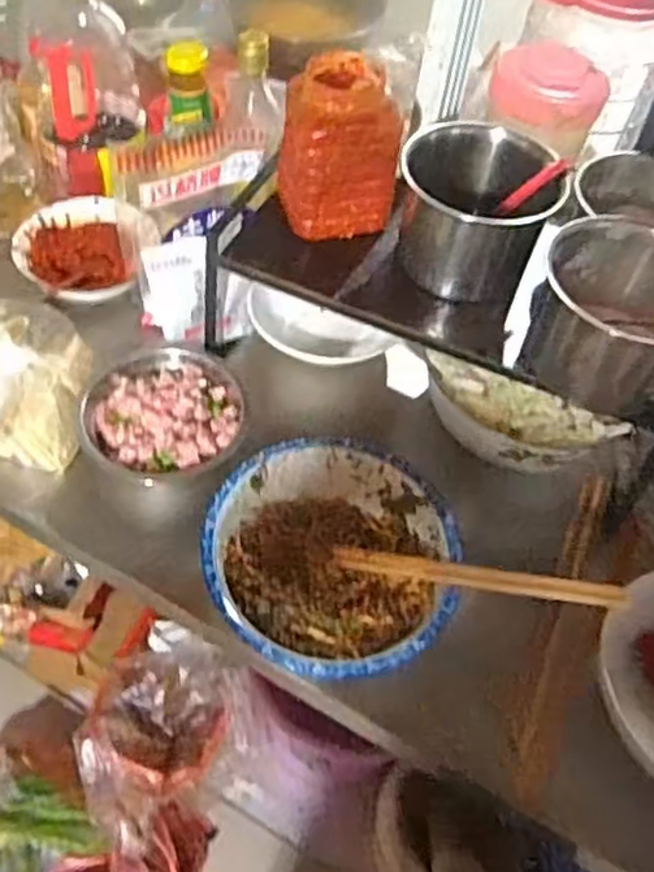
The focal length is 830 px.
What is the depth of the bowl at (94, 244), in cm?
90.2
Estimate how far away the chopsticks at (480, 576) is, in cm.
62.6
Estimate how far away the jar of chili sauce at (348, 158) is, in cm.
73.3
